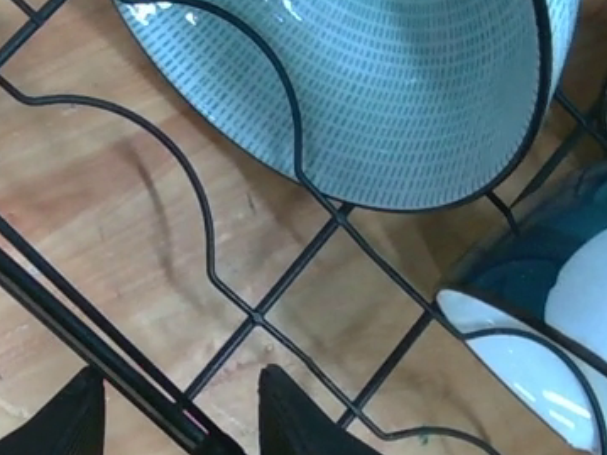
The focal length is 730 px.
1. Checking: how far is pixel (153,389) from my camera right now? Reply in plain English.
The camera is 195 millimetres from pixel (153,389).
2. Camera-to-pixel (9,97) range? Reply in plain English.
The depth is 192 millimetres.
3. Give me the range from the camera to pixel (230,285). Reply in plain English.
Depth: 210 millimetres.
